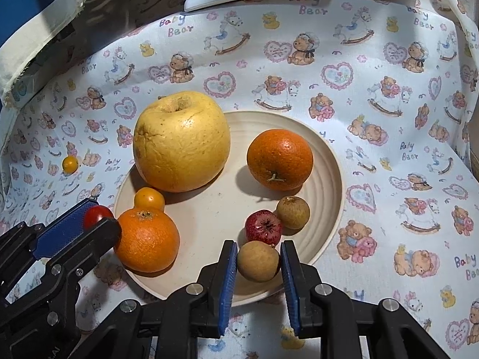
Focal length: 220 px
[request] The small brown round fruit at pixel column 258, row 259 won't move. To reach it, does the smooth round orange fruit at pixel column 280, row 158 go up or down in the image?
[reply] Down.
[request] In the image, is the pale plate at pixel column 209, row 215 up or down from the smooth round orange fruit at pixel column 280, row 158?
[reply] Down.
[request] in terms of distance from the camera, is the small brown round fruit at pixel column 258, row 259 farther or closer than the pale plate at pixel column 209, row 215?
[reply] Closer.
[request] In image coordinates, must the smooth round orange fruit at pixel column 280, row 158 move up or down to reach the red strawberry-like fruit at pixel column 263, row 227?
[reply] Down.
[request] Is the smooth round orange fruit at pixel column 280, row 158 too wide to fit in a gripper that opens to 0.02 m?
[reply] Yes.
